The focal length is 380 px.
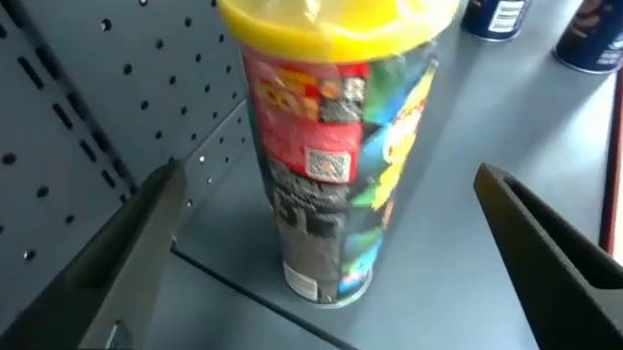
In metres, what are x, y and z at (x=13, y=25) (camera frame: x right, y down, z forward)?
(-0.123, -0.061, 0.156)

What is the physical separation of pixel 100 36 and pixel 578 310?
21.8 cm

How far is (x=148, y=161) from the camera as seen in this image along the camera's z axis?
0.24 metres

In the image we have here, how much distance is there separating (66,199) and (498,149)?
336 mm

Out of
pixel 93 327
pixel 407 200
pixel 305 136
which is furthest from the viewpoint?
pixel 407 200

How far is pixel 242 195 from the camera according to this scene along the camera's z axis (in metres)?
0.31

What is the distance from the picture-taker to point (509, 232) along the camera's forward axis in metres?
0.11

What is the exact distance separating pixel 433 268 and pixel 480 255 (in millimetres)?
37

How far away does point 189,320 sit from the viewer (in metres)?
0.25

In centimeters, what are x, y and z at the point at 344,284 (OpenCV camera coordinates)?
(2.0, 6.5, 22.4)

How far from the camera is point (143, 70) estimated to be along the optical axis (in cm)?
21.8

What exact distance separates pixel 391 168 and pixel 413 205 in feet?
0.56

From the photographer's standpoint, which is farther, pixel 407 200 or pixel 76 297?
pixel 407 200

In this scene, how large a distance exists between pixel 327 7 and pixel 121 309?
0.282 feet

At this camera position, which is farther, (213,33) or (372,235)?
(213,33)

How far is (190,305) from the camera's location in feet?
0.85

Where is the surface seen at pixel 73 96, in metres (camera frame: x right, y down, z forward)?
(-0.118, -0.039, 0.187)

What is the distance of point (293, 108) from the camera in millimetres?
118

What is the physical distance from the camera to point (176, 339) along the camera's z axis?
0.800 ft

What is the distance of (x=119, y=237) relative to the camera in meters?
0.09

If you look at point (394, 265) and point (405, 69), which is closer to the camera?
point (405, 69)

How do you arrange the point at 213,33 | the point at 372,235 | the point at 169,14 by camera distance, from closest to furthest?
1. the point at 372,235
2. the point at 169,14
3. the point at 213,33

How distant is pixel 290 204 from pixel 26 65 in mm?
131
